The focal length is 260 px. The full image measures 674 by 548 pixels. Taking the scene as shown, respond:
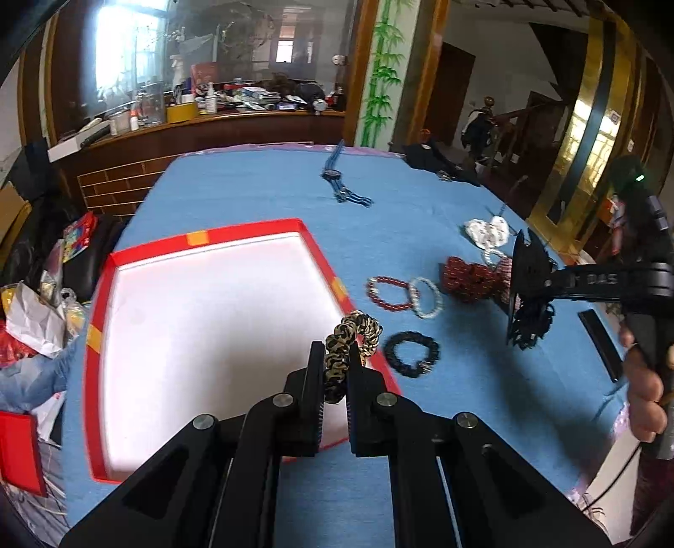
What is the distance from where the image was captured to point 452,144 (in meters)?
4.071

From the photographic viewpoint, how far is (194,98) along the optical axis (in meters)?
0.612

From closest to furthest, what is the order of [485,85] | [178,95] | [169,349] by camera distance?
[169,349] < [178,95] < [485,85]

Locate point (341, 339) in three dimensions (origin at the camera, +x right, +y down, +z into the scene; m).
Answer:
(0.003, 0.027, 0.119)

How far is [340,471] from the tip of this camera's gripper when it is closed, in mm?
118

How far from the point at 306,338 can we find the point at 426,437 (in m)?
0.189

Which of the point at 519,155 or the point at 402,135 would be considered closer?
the point at 402,135

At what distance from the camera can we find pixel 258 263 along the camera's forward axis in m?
0.299

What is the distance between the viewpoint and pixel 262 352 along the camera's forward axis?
0.729ft

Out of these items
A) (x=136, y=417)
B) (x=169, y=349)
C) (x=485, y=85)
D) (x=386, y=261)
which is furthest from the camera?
(x=485, y=85)

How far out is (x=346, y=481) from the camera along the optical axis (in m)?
0.158

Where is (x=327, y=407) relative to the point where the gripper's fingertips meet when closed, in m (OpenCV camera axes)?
(-0.006, 0.069, 0.068)

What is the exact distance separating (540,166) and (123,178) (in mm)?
3723

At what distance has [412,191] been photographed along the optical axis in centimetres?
53.4

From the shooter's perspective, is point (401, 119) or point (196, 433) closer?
point (196, 433)

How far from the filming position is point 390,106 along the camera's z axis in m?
0.861

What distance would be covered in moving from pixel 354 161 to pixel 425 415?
2.134 feet

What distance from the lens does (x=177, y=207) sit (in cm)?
38.0

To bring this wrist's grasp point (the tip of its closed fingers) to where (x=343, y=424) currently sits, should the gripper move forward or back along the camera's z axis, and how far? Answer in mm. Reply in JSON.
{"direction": "forward", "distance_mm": 58}

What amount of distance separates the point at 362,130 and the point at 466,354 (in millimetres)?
975

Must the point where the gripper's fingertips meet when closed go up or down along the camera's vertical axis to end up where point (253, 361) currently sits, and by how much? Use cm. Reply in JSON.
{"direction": "down", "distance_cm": 3.6}

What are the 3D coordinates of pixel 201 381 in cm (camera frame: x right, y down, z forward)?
(-11.4, 8.5, 19.0)

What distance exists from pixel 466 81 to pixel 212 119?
16.209ft

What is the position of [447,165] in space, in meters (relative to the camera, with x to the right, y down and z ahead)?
(0.333, -0.344, 0.655)

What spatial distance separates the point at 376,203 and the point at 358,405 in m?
0.434

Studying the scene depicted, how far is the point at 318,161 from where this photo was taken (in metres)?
0.578

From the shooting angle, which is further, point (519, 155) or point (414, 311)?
point (519, 155)
